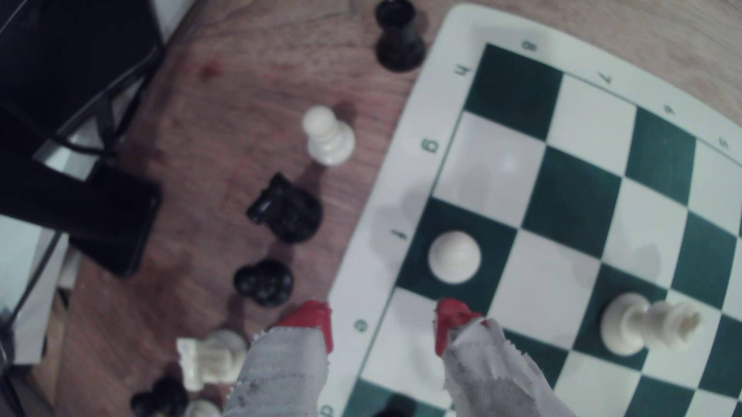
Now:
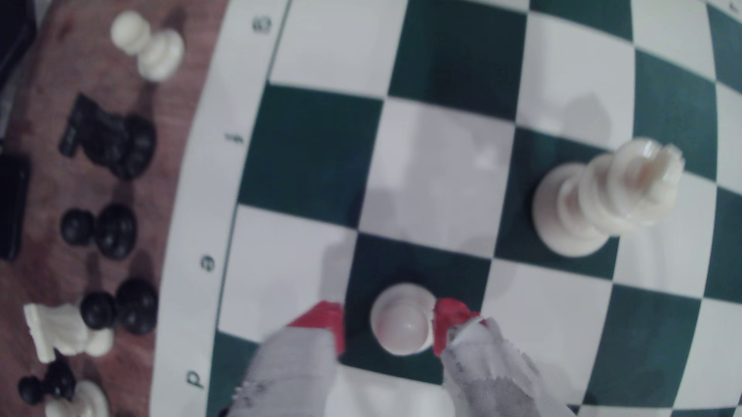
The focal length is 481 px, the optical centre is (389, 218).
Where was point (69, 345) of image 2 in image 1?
[214, 375]
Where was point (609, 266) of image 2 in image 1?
[640, 363]
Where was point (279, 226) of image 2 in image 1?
[427, 309]
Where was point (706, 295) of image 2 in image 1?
[699, 387]
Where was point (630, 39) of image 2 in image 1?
[685, 205]
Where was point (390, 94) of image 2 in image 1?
[522, 227]
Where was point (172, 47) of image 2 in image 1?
[347, 141]
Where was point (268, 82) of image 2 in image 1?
[431, 195]
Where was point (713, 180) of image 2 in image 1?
[720, 308]
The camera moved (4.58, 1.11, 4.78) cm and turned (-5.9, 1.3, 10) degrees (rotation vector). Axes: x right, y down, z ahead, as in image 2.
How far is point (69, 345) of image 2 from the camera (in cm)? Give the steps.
In image 1: (214, 375)
Lens distortion: too large to triangulate
Depth by eye ≈ 11.5 cm
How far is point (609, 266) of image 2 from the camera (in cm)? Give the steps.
In image 1: (640, 363)
Lens distortion: too large to triangulate
Depth by eye ≈ 12.4 cm
